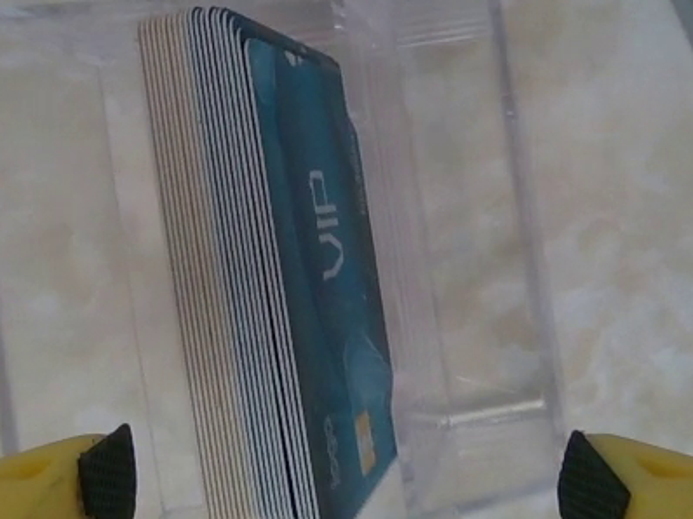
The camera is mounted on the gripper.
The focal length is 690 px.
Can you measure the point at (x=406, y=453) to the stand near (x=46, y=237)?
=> approximately 4.3 inches
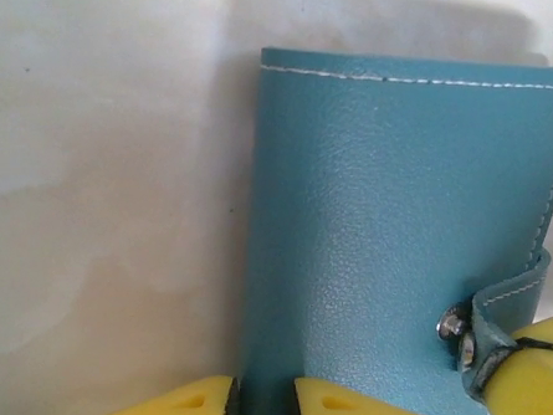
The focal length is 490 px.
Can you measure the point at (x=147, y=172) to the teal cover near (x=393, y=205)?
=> approximately 1.7 inches
